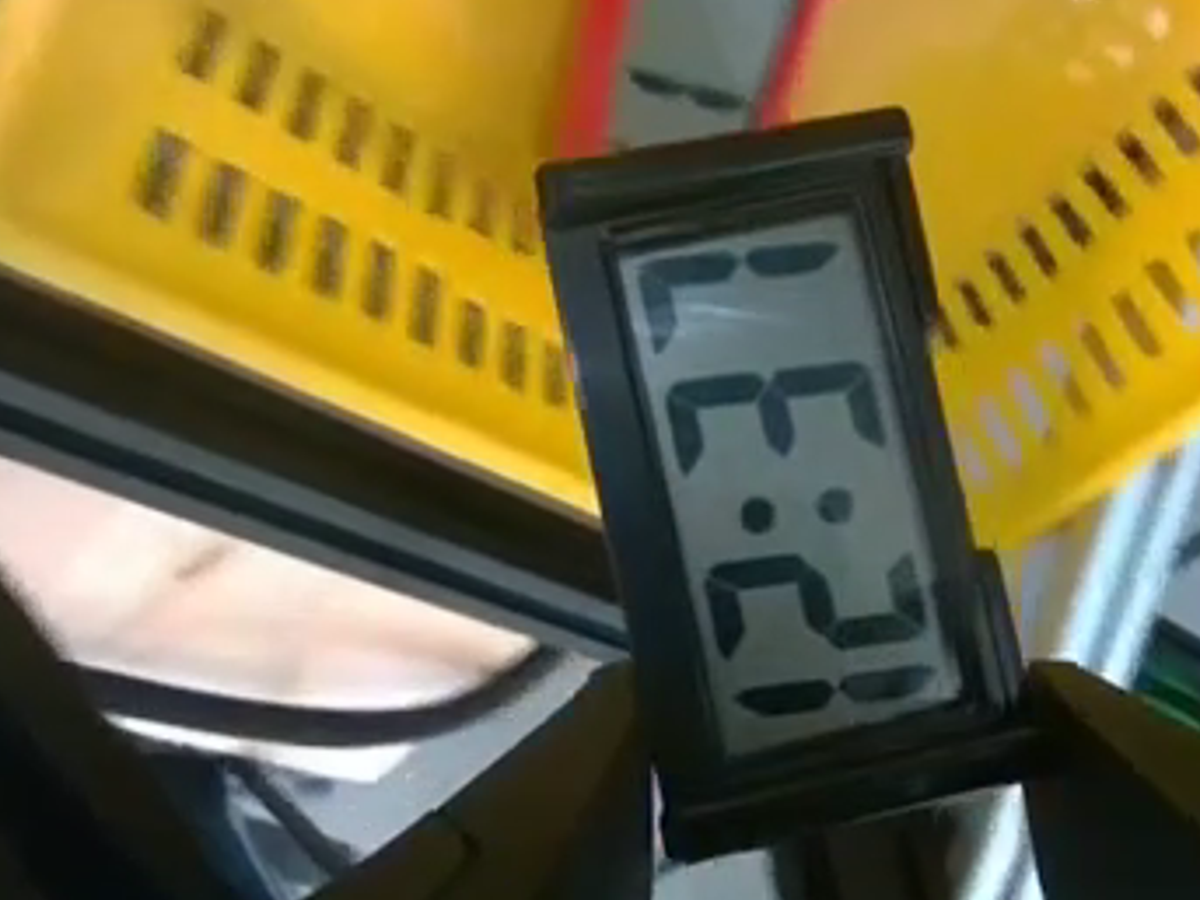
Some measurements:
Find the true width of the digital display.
0.8 in
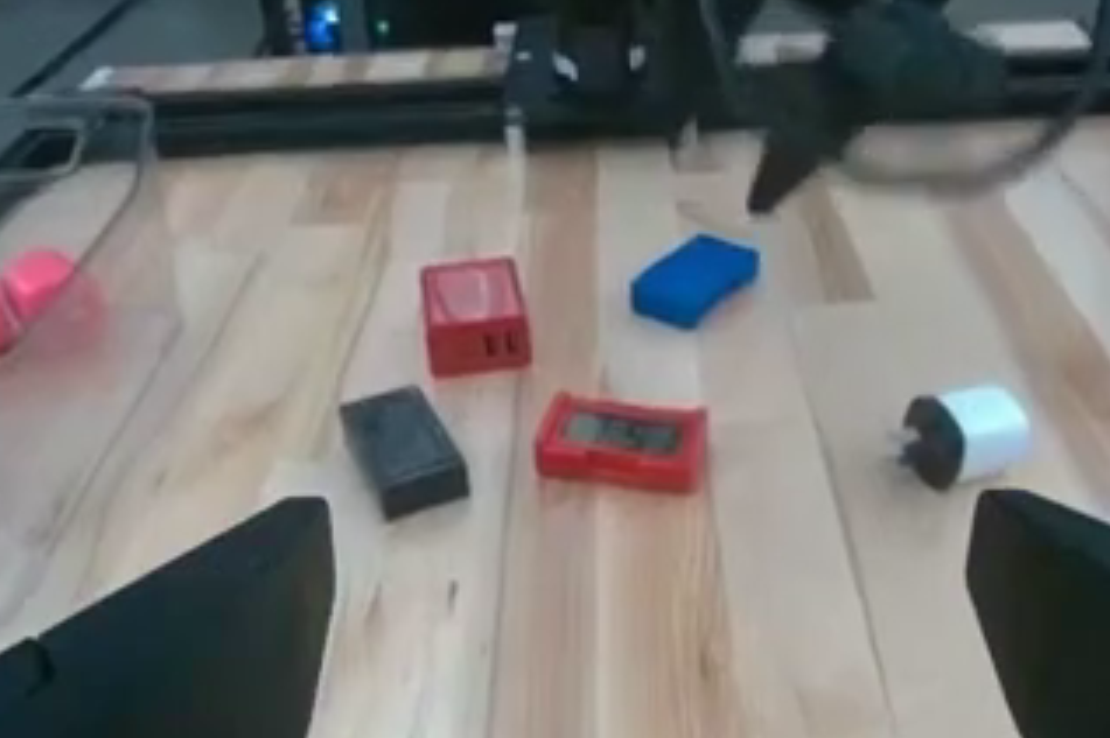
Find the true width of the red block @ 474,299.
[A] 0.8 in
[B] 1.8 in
B
